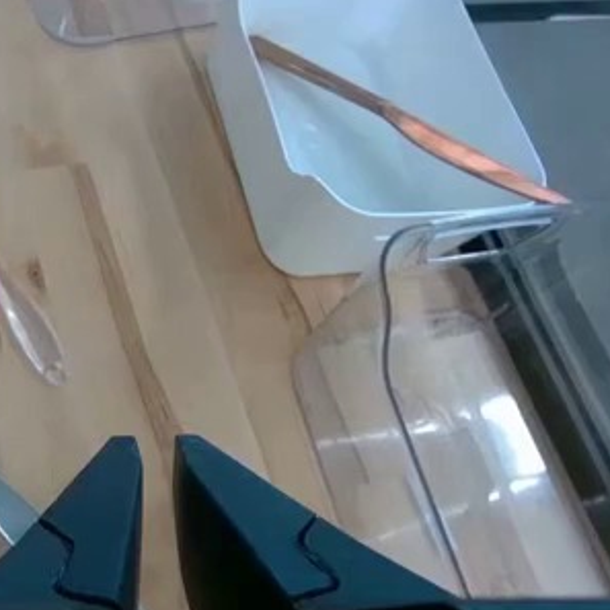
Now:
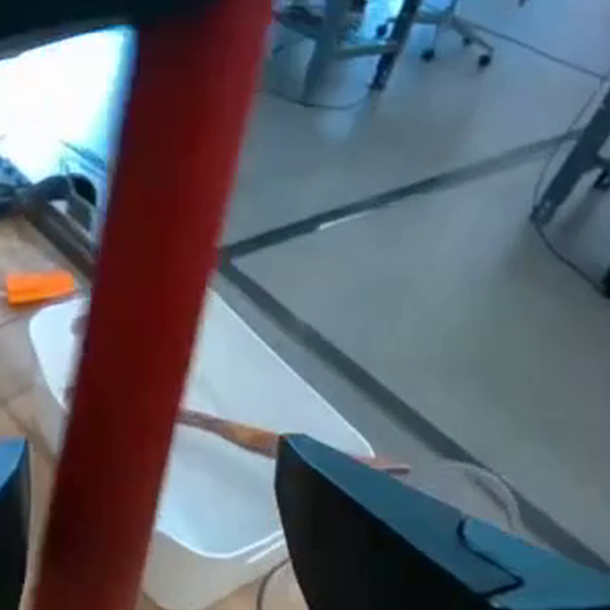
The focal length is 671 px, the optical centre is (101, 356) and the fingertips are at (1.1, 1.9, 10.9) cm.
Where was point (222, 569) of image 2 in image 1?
[359, 235]
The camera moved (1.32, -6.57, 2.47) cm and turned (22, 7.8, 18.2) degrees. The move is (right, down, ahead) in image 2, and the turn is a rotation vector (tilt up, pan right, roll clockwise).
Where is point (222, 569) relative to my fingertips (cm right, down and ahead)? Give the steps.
Match in image 1: (359, 235)
Lens distortion: small
With the camera's turn undone = (359, 235) rotated by (-22, -7.8, -18.2) degrees = (249, 434)
Shift in y = 434 - 569 = -135 px
Pixels from centre = 434 - 356 = 78 px
Depth = (focal length * move down - pixels from centre * move ahead) / shift = (671 * (-6.57) - 78 * 2.47) / (-135) = (-4408.47 - 192.66) / (-135) = -4601.13 / (-135) = 34.1 cm
Right of the camera = (x - centre x) * depth / focal length = (222 - 101) * 34.1 / 671 = 6.1 cm
Down from the camera = (y - centre y) * depth / focal length = (569 - 356) * 34.1 / 671 = 10.8 cm
From the fingertips = (right, down, depth) - fingertips = (6.1, 10.8, 34.1) - (1.1, 1.9, 10.9) = (5.0, 8.9, 23.2) cm
Would the fingertips close on that exact spot? no
